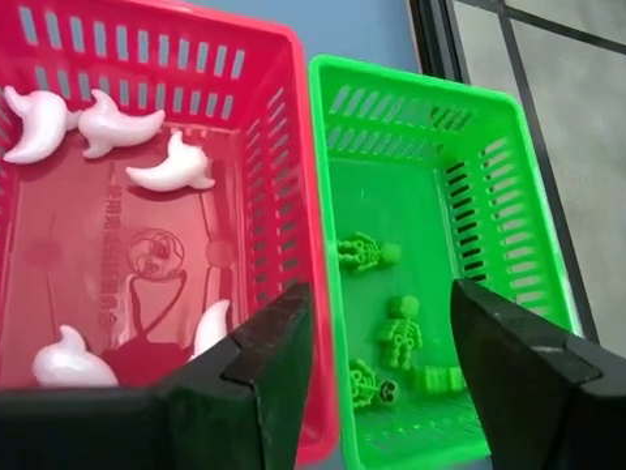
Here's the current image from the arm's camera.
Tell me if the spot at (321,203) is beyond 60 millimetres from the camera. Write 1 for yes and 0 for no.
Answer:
1
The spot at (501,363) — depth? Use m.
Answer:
0.076 metres
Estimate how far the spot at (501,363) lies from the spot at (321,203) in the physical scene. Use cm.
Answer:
8.3 centimetres
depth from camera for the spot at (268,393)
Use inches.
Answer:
2.6 inches
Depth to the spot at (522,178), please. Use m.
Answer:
0.194 metres
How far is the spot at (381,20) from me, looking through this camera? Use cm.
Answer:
26.7 centimetres
